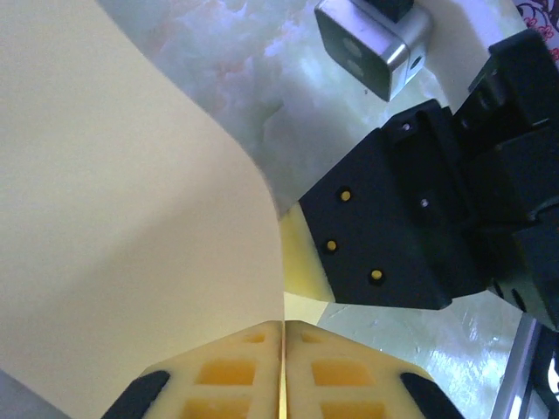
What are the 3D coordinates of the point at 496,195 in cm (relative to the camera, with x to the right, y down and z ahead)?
(5.5, -0.4, 8.7)

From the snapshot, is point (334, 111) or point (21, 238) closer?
point (21, 238)

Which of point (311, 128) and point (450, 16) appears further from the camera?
point (311, 128)

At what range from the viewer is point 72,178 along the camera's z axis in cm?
11.7

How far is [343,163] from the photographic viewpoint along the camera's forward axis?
111 millimetres

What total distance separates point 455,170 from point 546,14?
49.6 centimetres

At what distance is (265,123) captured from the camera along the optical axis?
0.547 ft

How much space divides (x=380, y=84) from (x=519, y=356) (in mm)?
222

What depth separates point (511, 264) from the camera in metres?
0.084

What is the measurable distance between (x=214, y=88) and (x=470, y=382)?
0.712 feet

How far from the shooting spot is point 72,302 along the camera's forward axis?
0.109 m

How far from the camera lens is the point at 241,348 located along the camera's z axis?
0.074 meters

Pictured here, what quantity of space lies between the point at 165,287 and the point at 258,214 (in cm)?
5.0

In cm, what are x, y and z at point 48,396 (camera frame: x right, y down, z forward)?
(-6.8, 5.5, 10.0)

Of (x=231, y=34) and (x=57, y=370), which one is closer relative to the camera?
(x=57, y=370)

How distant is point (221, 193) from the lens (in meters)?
0.145

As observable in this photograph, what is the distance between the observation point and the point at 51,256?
109 millimetres
